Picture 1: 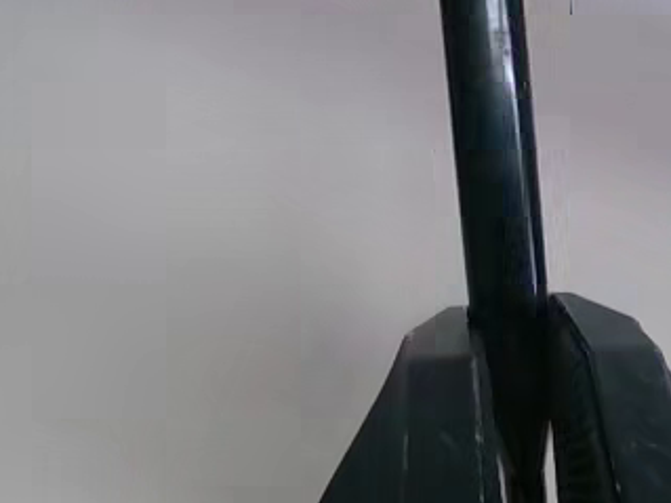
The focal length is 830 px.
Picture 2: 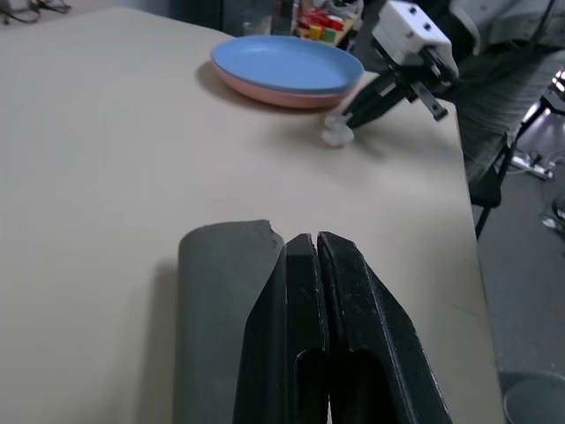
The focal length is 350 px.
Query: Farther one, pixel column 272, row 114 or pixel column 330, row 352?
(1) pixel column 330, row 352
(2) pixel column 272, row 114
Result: (2) pixel column 272, row 114
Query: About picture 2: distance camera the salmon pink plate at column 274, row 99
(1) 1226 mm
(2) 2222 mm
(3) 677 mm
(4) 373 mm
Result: (4) 373 mm
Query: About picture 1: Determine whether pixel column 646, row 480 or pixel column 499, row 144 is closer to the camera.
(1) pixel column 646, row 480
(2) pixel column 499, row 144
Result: (1) pixel column 646, row 480
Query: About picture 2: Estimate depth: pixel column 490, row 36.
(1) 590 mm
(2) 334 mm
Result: (2) 334 mm
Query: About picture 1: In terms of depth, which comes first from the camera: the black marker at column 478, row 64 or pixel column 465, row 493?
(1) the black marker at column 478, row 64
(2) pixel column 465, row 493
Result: (2) pixel column 465, row 493
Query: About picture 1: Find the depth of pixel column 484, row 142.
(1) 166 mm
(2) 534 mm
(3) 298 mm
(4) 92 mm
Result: (4) 92 mm
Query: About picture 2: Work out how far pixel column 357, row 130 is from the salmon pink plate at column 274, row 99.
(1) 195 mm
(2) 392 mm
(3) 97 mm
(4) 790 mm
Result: (3) 97 mm
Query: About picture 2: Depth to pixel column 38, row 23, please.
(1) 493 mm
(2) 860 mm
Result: (1) 493 mm
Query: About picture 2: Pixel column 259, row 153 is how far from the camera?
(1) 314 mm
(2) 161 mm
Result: (1) 314 mm
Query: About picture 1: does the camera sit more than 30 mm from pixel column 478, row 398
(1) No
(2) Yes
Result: (2) Yes
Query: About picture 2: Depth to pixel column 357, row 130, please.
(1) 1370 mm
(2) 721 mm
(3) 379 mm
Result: (3) 379 mm
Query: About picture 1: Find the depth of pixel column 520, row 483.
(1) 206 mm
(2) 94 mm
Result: (2) 94 mm
